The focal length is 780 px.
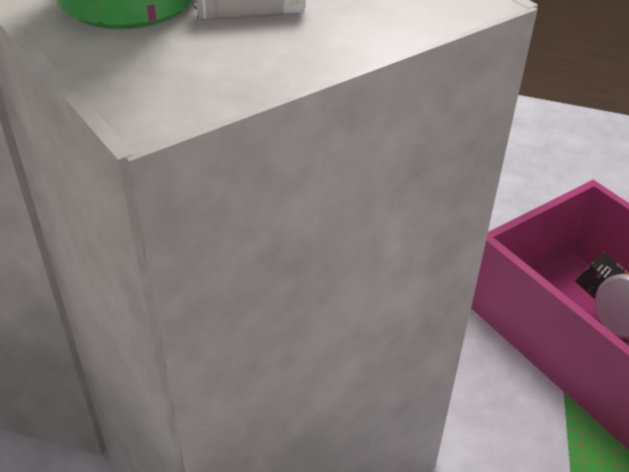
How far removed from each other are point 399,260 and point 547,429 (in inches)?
16.86

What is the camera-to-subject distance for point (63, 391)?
30.29 inches

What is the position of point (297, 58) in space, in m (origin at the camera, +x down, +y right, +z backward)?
(-0.100, -0.010, -0.435)

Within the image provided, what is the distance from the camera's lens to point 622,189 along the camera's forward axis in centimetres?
119.9

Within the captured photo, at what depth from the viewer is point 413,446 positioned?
2.519 feet

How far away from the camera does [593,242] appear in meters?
1.047

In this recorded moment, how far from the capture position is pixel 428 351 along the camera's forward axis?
666mm

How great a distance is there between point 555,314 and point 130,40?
0.602 m

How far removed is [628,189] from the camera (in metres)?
1.199

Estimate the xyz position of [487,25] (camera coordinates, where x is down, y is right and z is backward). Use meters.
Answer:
(-0.127, 0.104, -0.468)

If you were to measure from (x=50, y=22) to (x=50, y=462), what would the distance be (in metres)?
0.539

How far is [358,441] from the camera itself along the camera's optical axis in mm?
685

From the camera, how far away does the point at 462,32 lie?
46.0 centimetres

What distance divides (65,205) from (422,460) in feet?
1.561

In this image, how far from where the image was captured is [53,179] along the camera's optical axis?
50.7 cm

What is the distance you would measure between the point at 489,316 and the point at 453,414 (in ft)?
0.496

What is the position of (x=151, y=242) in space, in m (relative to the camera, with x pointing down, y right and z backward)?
(0.003, -0.084, -0.400)
